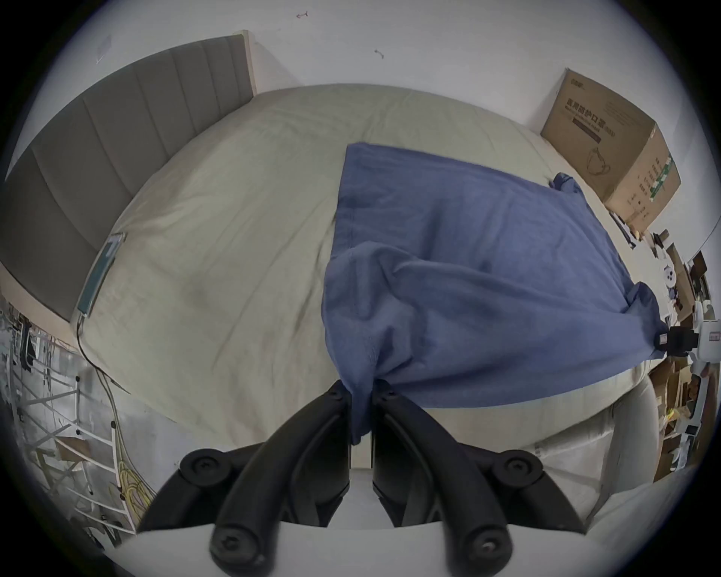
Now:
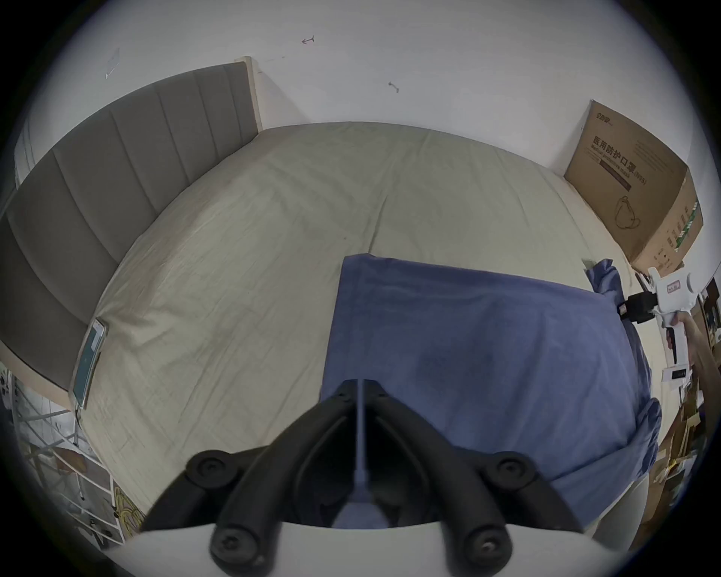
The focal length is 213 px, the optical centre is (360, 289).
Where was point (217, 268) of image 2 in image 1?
[243, 165]
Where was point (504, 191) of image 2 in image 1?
[475, 129]
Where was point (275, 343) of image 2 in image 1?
[299, 191]
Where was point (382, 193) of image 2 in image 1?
[373, 122]
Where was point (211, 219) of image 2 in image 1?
[230, 144]
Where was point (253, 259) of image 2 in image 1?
[275, 156]
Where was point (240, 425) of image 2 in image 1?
[267, 242]
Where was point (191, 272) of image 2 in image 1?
[218, 172]
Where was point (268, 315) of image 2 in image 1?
[292, 179]
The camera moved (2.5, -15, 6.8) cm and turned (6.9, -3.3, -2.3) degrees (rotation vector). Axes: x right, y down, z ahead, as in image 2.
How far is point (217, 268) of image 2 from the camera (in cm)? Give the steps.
Match in image 1: (243, 165)
Lens distortion: too large to triangulate
Depth: about 24.9 cm
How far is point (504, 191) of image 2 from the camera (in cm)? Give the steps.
Match in image 1: (475, 129)
Lens distortion: too large to triangulate
Depth: about 39.4 cm
